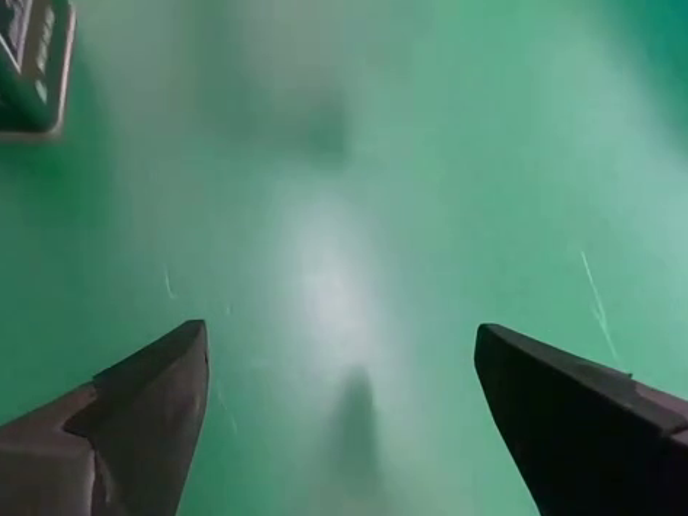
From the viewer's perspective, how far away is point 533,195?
0.644 ft

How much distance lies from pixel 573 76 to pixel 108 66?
0.197m

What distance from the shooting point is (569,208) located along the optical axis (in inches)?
7.82

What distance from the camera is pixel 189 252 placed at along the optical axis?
0.157 m

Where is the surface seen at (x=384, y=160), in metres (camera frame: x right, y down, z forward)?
(0.015, -0.038, 0.185)

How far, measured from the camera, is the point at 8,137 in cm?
15.3

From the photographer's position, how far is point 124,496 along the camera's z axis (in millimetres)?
63

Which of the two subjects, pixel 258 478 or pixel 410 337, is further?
pixel 410 337

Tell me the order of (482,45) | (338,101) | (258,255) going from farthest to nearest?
(482,45)
(338,101)
(258,255)

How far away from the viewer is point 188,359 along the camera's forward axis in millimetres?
86

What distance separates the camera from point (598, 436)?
0.072 m

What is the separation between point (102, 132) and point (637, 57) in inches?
9.42

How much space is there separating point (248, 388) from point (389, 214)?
0.265 feet

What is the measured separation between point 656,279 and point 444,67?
0.400ft

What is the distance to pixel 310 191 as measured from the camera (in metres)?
0.174

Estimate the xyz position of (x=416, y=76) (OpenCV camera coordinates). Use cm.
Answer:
(3.0, -7.6, 20.0)

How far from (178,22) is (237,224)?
0.292 ft

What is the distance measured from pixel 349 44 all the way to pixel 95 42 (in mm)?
100

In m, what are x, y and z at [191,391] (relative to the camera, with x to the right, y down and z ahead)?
(-0.030, 0.026, 0.089)

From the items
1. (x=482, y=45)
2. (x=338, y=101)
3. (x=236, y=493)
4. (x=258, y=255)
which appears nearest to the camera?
(x=236, y=493)

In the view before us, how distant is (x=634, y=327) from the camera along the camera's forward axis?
0.190m

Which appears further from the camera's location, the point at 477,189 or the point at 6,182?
the point at 477,189

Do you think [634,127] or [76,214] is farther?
[634,127]
